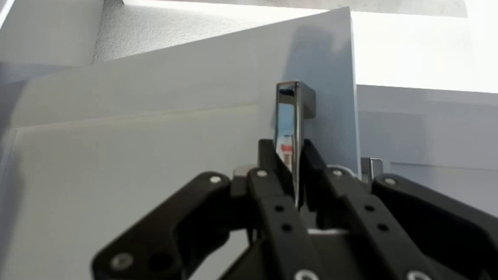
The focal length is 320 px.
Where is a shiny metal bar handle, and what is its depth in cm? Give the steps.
Location: (296, 97)
Endpoints: (292, 183), (296, 80)
Size in pixels = √((296 - 292)² + (183 - 80)²) = 103 px
True size ≈ 5.0 cm
Distance = focal length · true size / size in pixels = 320 · 5.0 / 103 = 15.5 cm
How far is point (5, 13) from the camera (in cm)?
40.6
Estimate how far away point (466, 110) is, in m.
0.36
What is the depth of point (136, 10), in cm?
77.8
